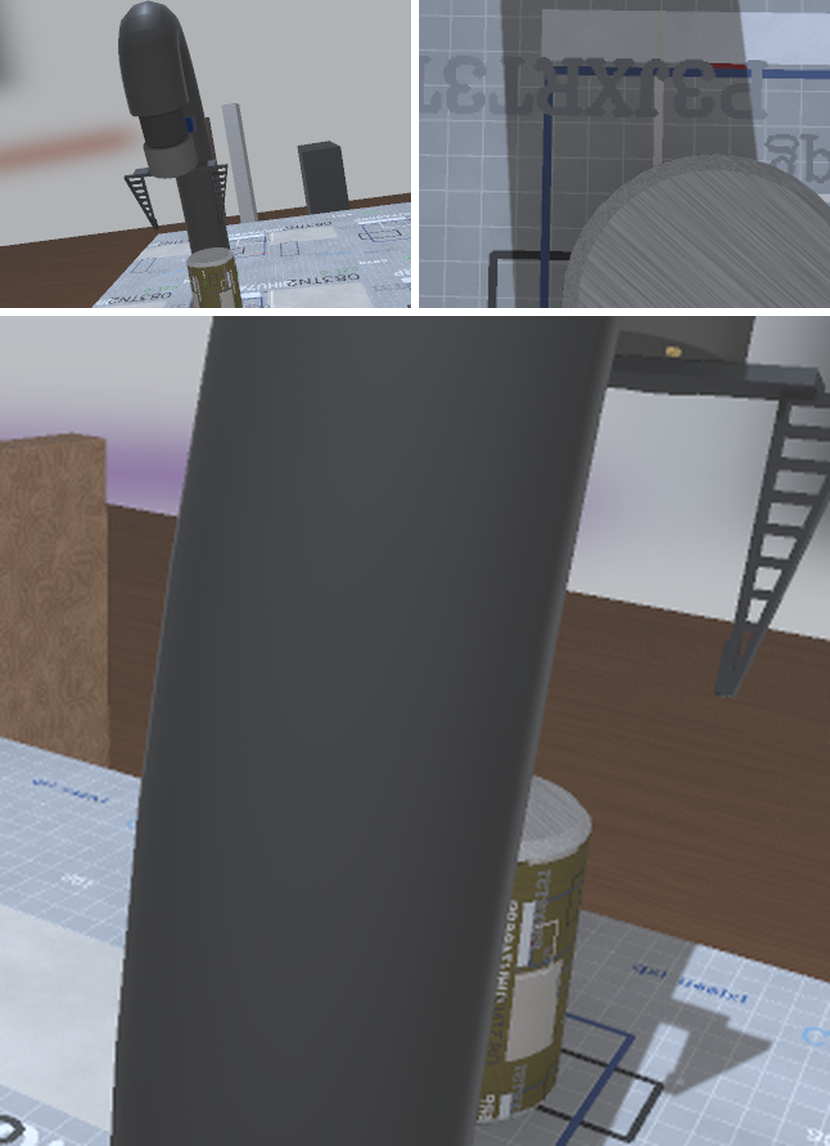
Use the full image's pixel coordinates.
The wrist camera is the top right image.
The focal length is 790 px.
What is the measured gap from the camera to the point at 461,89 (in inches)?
11.78

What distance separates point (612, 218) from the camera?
0.188 meters

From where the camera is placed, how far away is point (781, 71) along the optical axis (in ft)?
0.993

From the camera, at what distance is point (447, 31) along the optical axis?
300 mm

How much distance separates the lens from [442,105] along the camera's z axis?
299 millimetres

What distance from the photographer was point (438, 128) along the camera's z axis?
0.978 ft

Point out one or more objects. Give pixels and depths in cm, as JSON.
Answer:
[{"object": "can", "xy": [715, 307], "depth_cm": 18.7}]

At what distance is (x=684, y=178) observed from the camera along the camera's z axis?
189mm

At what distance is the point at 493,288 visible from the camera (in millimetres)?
295
